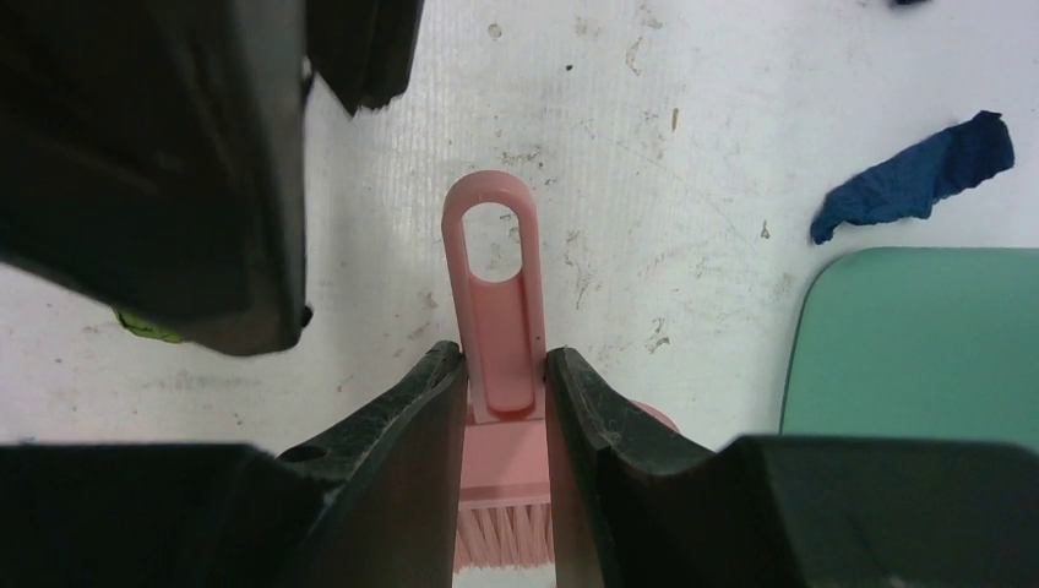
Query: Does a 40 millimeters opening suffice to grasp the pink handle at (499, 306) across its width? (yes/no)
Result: yes
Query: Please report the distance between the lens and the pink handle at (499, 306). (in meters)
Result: roughly 0.13 meters
